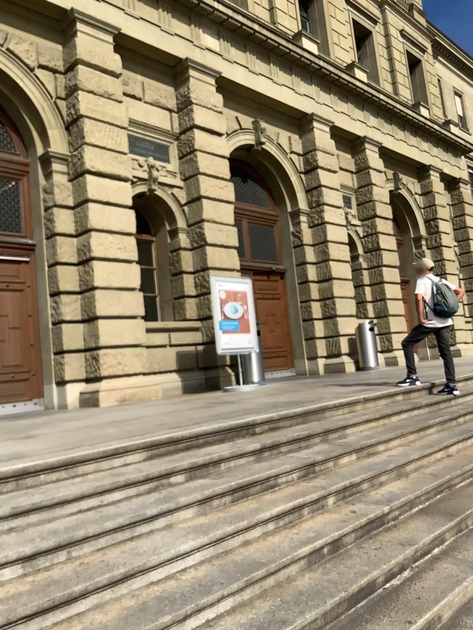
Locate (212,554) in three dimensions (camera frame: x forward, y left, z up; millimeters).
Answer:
(2846, 126, -1320)

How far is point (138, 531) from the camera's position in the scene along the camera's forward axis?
9.43ft

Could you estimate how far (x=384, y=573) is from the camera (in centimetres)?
296

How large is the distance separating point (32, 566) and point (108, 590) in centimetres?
38

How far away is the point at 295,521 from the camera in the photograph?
3.35m

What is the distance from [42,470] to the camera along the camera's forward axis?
3303 millimetres

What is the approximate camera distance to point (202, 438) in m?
4.22

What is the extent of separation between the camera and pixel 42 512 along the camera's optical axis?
2.85 metres

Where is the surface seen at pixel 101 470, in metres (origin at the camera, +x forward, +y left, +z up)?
(3.42, 0.87, -1.04)

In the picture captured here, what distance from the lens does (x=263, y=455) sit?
4.13 m

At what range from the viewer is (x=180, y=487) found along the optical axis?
329cm

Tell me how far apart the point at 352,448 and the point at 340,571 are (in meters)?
1.67

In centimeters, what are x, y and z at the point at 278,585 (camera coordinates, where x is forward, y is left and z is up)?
(276, -22, -145)

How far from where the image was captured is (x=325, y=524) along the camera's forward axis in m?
3.37
